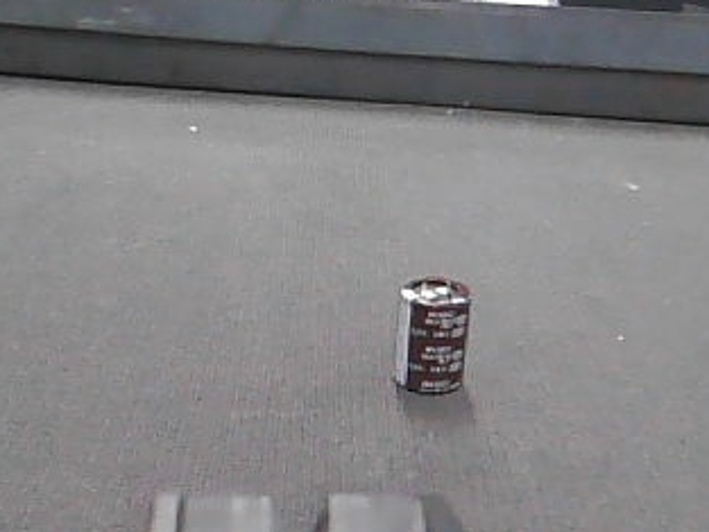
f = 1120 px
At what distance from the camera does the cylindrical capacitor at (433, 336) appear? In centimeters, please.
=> 45.8 cm.
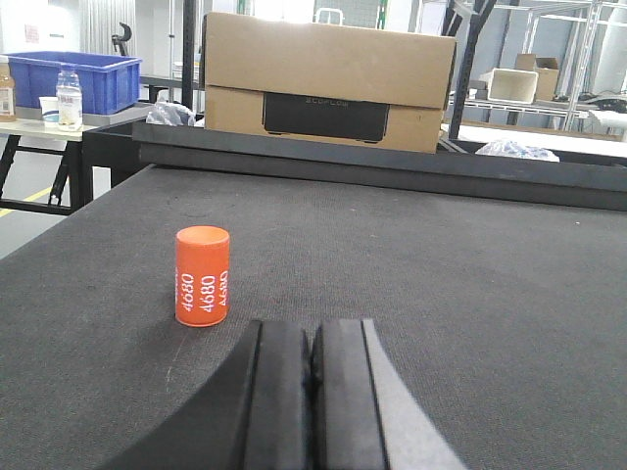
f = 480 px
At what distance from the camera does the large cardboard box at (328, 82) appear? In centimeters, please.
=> 91.9 cm.
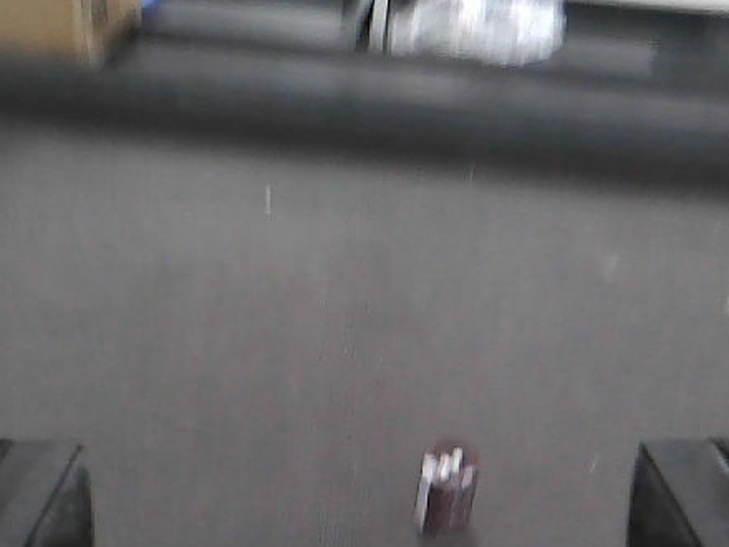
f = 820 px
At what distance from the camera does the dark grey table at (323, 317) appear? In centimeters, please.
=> 61.1 cm.
